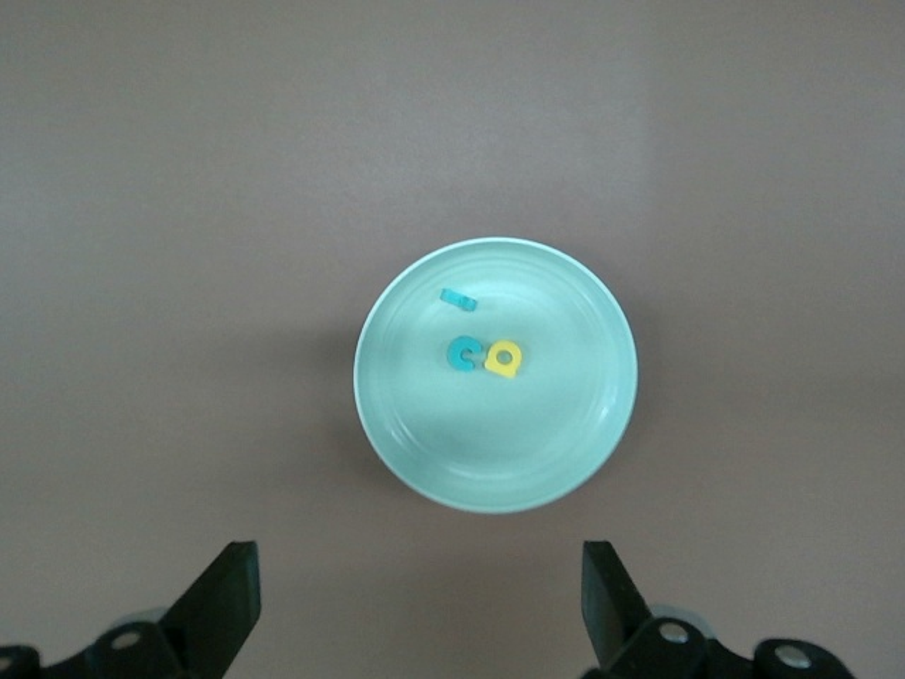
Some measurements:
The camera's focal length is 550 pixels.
the blue plate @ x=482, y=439 L/R of the jaws: Right
the blue plate z distance from camera: 0.41 m
